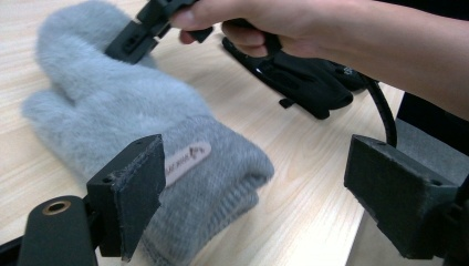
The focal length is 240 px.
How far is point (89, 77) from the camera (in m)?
0.183
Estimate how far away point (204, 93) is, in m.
0.279
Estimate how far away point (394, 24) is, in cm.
18.5
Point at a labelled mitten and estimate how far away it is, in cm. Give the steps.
Location: (113, 102)
Edge pixels: (80, 177), (183, 82)
Span in the image = sqrt((183 - 80)^2 + (177 - 82)^2) = 140 px
True span: about 9.7 cm
Distance = focal length * true span / span in the image = 240 * 9.7 / 140 = 16.6 cm
